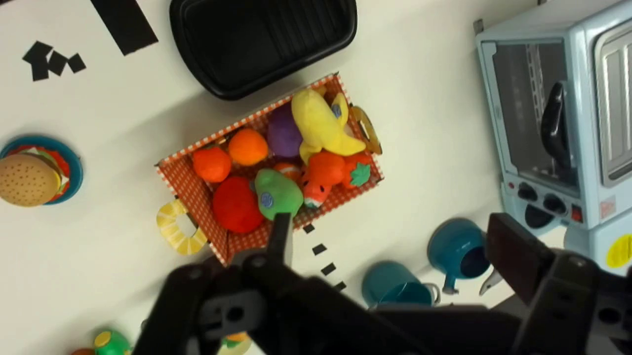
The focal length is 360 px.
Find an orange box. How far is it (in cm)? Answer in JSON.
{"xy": [187, 186], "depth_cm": 49.1}
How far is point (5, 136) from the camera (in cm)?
46.8
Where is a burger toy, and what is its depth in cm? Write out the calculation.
Pixel: (40, 165)
Edges: (41, 136), (41, 204)
Span in pixels = 204 - 136 = 68 px
Actual span ≈ 9.2 cm
Distance = focal length · actual span / span in pixels = 360 · 9.2 / 68 = 48.7 cm
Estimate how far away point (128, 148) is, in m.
0.515
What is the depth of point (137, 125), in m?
0.509
